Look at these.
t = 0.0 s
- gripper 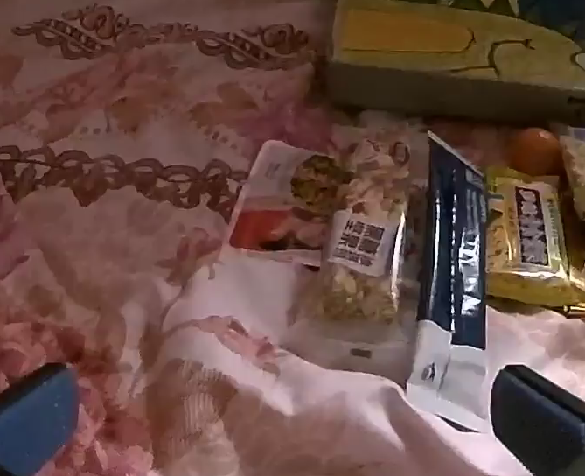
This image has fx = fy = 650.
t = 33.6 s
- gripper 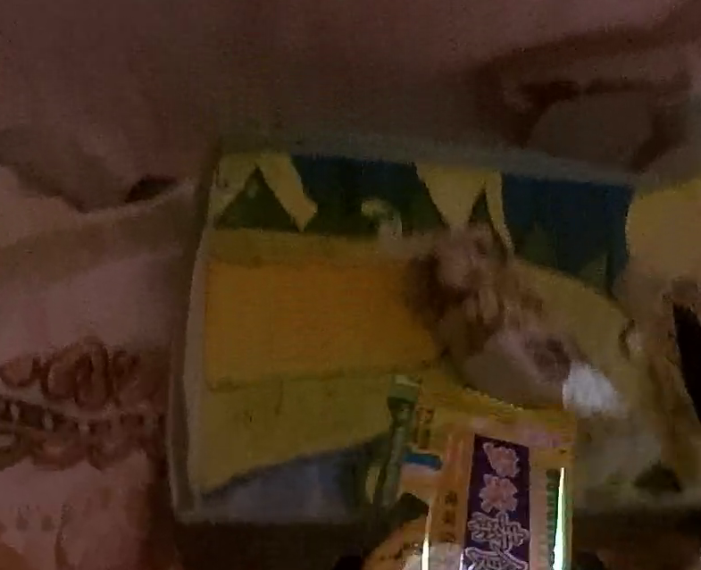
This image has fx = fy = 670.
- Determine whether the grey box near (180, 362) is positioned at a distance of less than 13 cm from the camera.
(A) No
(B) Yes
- A
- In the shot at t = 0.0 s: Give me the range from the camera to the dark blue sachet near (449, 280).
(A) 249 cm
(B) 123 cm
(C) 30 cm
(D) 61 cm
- C
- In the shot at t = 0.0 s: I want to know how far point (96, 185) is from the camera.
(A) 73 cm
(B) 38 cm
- B
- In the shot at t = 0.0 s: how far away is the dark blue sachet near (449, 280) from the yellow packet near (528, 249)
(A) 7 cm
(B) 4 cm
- A
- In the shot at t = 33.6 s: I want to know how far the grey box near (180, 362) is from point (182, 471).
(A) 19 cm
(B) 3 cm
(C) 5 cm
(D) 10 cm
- C
